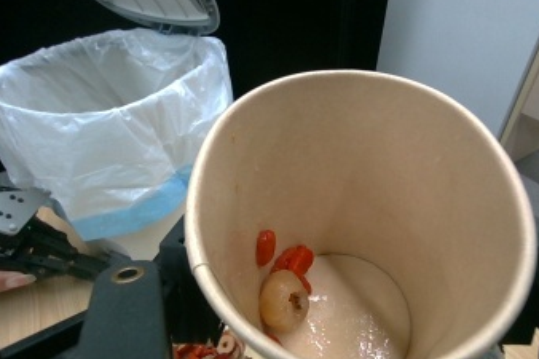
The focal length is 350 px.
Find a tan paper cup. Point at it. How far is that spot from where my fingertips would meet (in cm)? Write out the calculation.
Where the fingertips would meet: pixel (337, 203), depth: about 11.2 cm
Tan paper cup: pixel (346, 161), depth: about 13.2 cm
Forward = object depth - fingertip depth = 13.2 - 11.2 = 2.0 cm
Right of the fingertips: about 0.5 cm
Down from the fingertips: about -1.5 cm
Straight-line distance = sqrt(forward^2 + right^2 + down^2) = sqrt(2.0^2 + 0.5^2 + (-1.5)^2) = 2.5 cm
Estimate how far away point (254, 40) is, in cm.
161.4
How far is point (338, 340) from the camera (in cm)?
13.3
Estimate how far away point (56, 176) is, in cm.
29.6
